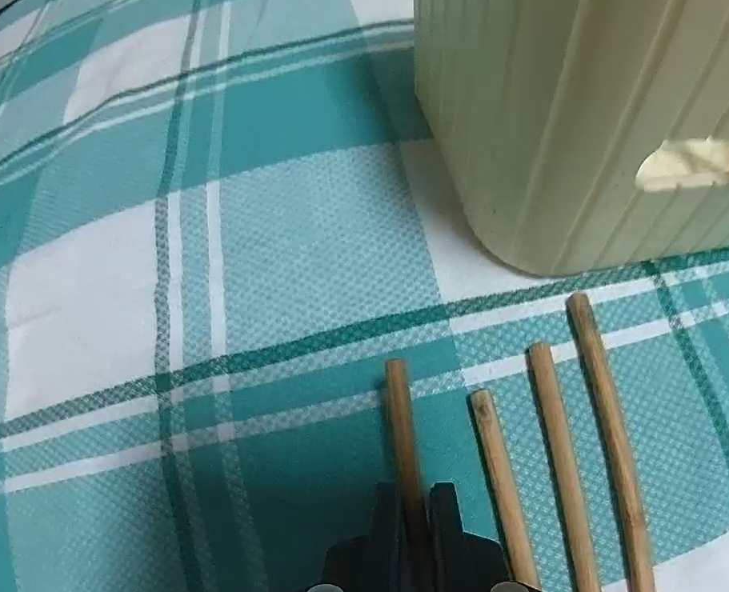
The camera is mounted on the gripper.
What's the depth to the cream utensil holder at (574, 83)? Give it in inches. Answer: 3.6 inches
Looking at this photo, what's the depth of the point at (646, 522)? Give it in inches. Answer: 4.5 inches
The point at (154, 234) is how far from the cream utensil holder at (574, 83)? Give it in inches. Answer: 6.2 inches
closer one? the point at (250, 36) / the point at (202, 355) Answer: the point at (202, 355)
